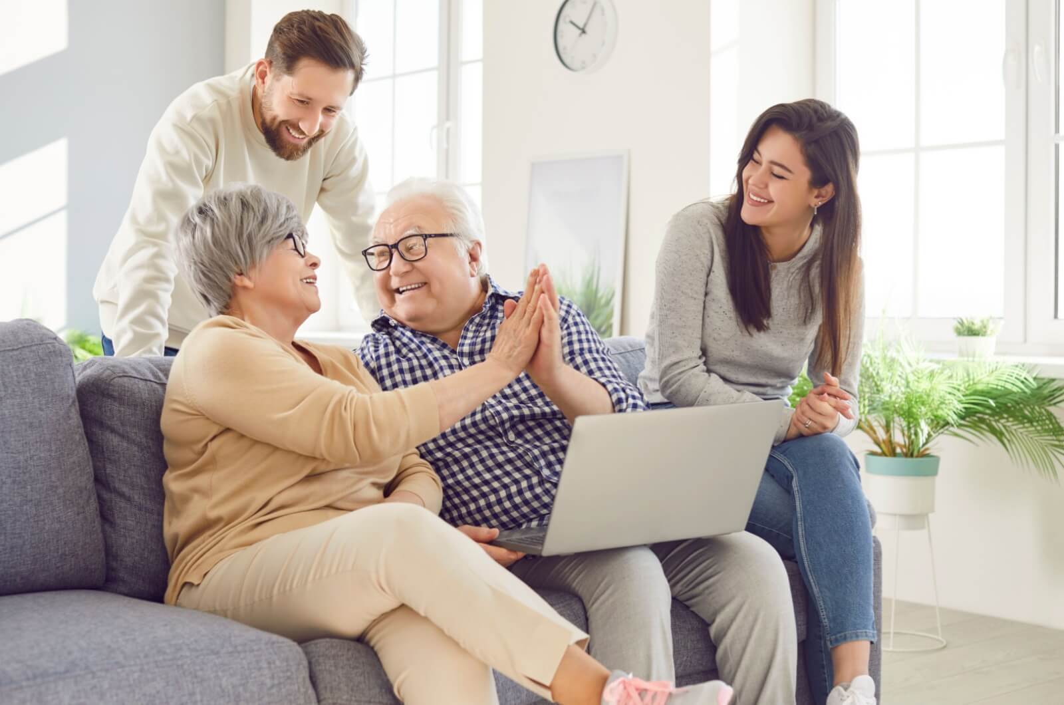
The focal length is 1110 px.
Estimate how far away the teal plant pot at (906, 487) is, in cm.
330.1
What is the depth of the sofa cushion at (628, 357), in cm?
277.3
